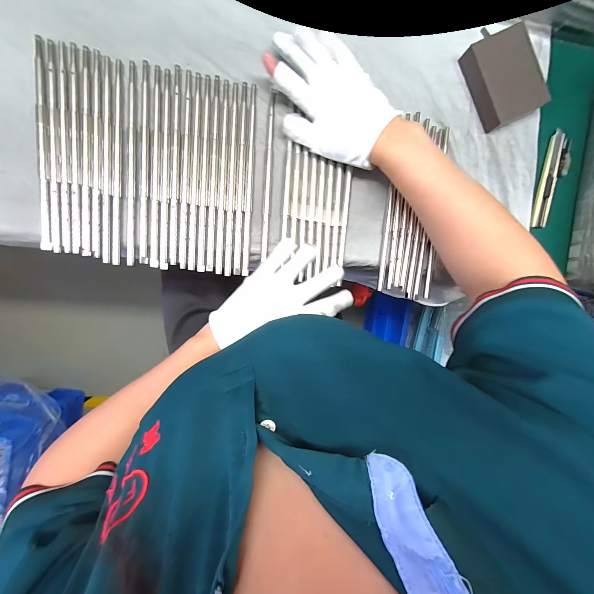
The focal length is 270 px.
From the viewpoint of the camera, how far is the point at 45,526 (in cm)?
19.1

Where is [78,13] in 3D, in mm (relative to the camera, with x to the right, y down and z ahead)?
(-226, -293, 276)

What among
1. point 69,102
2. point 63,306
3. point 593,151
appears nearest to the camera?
point 69,102

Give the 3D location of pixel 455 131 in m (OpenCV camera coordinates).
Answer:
(0.197, -0.205, 0.332)

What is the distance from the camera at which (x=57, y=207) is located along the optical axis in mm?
281

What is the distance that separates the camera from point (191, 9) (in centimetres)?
28.6

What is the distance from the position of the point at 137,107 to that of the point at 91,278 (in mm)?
1306

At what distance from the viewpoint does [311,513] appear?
0.14 metres

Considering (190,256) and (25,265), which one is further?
(25,265)

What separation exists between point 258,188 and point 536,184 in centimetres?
36.6

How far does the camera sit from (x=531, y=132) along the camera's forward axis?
1.124 feet

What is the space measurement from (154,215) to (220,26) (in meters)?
0.22

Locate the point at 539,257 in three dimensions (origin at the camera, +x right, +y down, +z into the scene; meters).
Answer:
(0.217, -0.035, 0.239)

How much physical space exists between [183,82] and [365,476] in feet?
1.28

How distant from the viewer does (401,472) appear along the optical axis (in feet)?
0.42

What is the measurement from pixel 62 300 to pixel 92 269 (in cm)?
18.4

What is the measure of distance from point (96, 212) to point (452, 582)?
39.0 centimetres

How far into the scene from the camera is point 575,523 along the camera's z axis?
0.12 metres

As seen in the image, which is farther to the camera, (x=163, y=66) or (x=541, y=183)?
(x=541, y=183)

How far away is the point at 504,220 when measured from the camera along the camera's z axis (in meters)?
0.25

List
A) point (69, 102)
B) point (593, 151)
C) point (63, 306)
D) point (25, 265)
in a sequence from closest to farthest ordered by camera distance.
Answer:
point (69, 102), point (593, 151), point (25, 265), point (63, 306)

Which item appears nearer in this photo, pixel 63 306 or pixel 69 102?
pixel 69 102

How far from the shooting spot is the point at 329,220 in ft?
1.05
